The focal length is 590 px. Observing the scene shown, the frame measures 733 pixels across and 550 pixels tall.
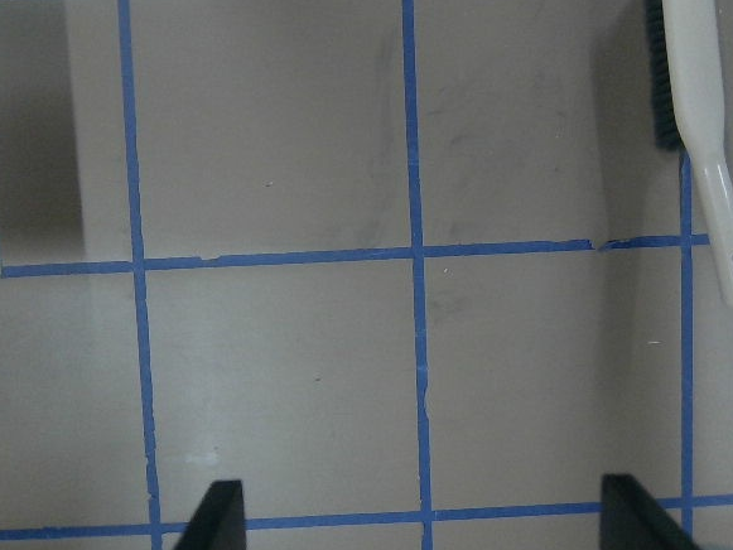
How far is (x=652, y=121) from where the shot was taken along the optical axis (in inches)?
19.89

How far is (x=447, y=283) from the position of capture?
1.686ft

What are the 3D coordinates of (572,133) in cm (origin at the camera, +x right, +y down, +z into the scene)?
(17.8, -12.3, 50.6)

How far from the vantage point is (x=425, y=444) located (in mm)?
522

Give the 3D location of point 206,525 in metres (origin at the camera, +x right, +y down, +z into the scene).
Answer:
(-0.033, 0.052, 0.122)

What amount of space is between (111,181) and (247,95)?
0.139 m

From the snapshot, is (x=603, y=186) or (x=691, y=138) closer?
(x=691, y=138)

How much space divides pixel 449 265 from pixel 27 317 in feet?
1.226

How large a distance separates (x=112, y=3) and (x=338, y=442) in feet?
1.396

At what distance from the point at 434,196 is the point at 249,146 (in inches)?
6.52

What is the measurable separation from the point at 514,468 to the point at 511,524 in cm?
5.2

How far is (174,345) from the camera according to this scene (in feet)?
1.699

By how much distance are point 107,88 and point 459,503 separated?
0.477 metres

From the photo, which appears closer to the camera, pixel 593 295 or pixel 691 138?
pixel 691 138

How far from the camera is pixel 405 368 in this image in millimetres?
518

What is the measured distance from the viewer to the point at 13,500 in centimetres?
52.6

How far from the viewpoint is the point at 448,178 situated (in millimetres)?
509

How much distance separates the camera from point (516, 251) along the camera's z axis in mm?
512

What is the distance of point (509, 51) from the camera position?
19.77 inches

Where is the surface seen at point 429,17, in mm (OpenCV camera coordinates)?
(54, -220, 501)
